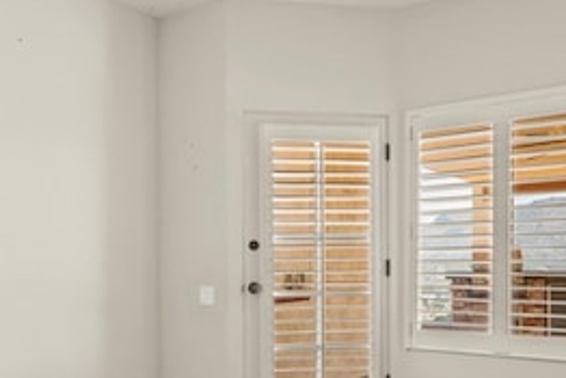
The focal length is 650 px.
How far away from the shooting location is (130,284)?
447 centimetres

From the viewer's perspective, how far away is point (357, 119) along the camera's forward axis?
14.6ft

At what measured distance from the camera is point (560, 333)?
12.0 ft

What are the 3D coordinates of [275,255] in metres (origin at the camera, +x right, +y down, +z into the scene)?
(-0.05, 0.46, 4.33)

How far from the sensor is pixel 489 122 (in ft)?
13.3

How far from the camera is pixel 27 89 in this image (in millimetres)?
3973

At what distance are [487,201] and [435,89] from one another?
836 millimetres

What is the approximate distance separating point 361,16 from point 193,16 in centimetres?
114

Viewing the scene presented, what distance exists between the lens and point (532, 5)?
4003 millimetres

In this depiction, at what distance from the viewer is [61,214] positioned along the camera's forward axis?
162 inches

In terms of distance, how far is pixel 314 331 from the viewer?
427 cm

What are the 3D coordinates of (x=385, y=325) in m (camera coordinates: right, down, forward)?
(0.70, 0.93, 4.31)

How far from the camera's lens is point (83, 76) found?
4310 mm

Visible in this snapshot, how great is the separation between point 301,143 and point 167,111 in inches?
40.0

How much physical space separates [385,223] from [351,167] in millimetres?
442

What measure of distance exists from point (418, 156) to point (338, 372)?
60.2 inches

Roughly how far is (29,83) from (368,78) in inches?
83.5

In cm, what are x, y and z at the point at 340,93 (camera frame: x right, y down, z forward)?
(39, -62, 447)
